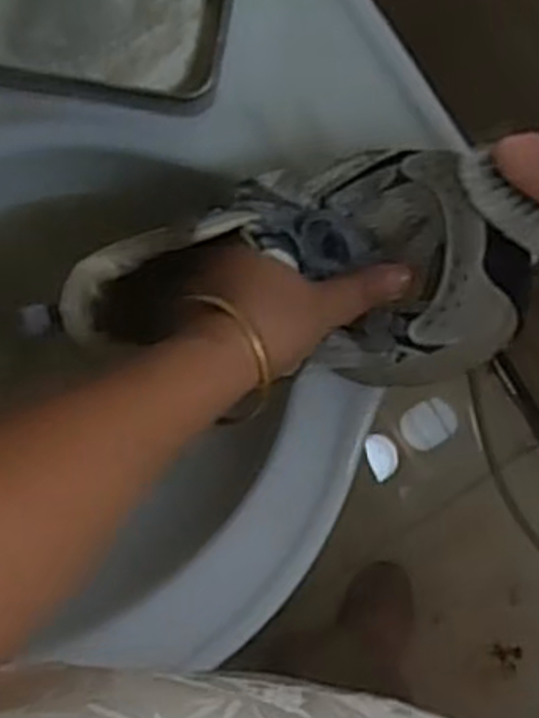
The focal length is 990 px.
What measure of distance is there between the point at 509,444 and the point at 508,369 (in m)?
0.099

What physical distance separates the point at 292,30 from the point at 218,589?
0.319 metres

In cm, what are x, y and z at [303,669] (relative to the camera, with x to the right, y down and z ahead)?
(3.9, 35.6, 111.1)

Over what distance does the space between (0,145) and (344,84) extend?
205 mm

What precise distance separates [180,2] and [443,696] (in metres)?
1.006

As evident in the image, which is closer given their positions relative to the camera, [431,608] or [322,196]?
[322,196]

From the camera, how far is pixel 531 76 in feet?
2.435

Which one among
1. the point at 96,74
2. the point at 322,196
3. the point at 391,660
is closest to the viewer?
the point at 322,196

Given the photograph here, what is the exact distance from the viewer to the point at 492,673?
4.199ft

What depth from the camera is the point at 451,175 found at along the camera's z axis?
1.502 feet

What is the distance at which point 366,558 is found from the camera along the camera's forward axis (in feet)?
4.143

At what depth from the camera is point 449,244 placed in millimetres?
453

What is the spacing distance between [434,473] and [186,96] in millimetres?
1818

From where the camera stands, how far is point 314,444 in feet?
1.762

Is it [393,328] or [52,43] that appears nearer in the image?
[393,328]

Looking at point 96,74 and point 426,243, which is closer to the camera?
point 426,243

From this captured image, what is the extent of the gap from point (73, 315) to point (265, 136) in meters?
0.161

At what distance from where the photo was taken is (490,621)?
1.282 meters

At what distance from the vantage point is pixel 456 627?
128.5 cm

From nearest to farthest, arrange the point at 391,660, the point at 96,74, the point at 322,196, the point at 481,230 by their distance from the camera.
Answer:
the point at 481,230 < the point at 322,196 < the point at 96,74 < the point at 391,660

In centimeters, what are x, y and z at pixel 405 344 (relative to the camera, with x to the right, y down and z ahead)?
(6.6, -0.7, 47.7)

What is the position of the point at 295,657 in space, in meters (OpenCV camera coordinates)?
(0.030, 0.341, 1.110)

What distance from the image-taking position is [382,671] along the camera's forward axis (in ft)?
3.818
